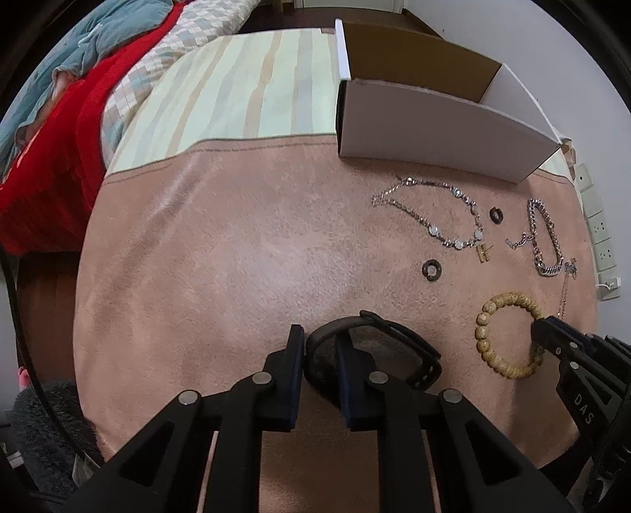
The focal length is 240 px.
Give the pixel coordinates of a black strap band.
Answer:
[398, 330]

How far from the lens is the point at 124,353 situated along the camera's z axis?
13.1cm

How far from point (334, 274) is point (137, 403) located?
0.582 ft

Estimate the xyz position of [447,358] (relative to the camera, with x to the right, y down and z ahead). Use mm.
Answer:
(84, 58, 131)

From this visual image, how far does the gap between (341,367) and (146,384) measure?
14.5cm

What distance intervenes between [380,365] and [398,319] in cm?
3.0

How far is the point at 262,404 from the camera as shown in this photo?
0.220 feet

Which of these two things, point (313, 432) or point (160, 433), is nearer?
point (160, 433)

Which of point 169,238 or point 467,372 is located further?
point 169,238

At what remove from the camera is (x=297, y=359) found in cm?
9.2

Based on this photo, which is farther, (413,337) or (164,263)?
(164,263)

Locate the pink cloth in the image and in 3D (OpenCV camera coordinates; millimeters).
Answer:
[236, 245], at (-52, -15, 150)

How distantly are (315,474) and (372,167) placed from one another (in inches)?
8.52

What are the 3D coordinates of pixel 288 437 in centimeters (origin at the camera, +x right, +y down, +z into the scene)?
(-1.8, 10.4, 12.2)

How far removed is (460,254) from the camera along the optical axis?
0.483 feet

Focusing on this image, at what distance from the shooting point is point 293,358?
90mm

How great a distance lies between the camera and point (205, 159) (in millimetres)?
167

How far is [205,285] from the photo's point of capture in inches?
5.68

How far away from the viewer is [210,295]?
0.143 meters
